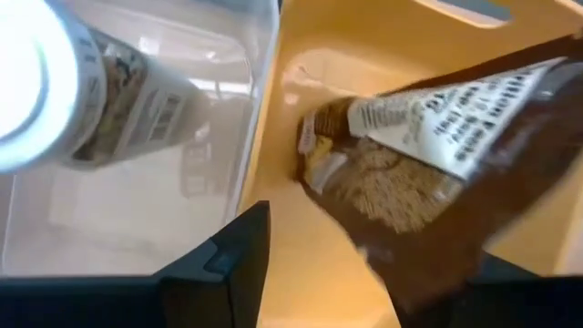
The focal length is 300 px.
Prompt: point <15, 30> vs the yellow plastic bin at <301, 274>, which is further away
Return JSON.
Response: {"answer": "yellow plastic bin at <301, 274>"}

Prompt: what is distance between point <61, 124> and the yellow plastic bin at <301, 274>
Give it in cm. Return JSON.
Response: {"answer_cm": 16.1}

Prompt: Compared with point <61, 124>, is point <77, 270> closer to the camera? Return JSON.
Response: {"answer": false}

